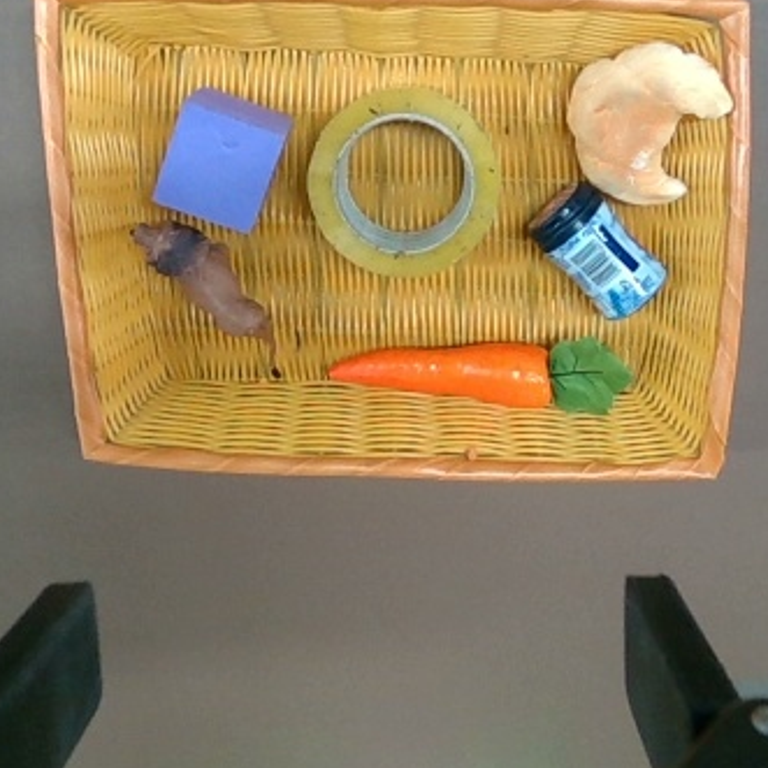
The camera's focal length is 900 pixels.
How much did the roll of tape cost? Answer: I can't tell its price from the photo.
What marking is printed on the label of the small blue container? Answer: A barcode
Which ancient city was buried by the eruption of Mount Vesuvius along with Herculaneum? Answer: Pompeii
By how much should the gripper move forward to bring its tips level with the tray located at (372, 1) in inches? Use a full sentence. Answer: Measured along the approach axis, the fingertips are short of the tray located at (372, 1) by 13.6 in.
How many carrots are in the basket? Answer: One
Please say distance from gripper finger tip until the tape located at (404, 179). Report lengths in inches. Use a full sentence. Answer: From the fingertips, the distance to the tape located at (404, 179) comes to 16.7 in.
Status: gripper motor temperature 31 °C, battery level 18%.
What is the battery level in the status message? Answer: 18%
